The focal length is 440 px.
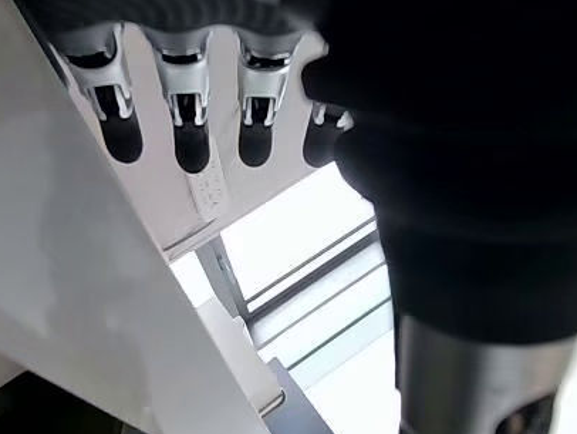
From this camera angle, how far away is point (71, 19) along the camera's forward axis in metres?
0.077

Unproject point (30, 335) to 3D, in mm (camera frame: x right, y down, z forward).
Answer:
(-86, 39, 140)

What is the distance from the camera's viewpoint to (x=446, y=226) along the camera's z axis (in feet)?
0.191

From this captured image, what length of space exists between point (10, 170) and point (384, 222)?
82 millimetres

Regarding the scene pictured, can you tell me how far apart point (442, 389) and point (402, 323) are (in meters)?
0.012

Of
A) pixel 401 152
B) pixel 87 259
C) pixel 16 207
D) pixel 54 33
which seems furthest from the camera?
pixel 87 259

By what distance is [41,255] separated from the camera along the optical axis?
0.386ft

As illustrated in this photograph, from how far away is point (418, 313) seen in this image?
68mm

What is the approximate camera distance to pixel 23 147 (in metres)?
0.093

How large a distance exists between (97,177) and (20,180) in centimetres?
1.7

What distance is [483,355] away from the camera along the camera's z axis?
6.6cm

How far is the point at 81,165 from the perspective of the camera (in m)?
0.102

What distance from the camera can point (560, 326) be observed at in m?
0.063

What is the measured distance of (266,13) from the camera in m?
0.069

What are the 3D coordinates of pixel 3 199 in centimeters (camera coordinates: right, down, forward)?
(-6.7, -0.4, 10.0)

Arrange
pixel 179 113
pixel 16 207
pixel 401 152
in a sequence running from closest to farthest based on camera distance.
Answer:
pixel 401 152, pixel 16 207, pixel 179 113

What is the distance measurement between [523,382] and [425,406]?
0.016m

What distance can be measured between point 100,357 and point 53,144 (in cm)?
10.4

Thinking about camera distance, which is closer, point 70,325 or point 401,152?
point 401,152

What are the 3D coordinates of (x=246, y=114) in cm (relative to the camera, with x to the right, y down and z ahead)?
(-1.6, -3.7, 16.5)

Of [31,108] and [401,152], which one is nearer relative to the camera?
[401,152]

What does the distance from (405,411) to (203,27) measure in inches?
3.10
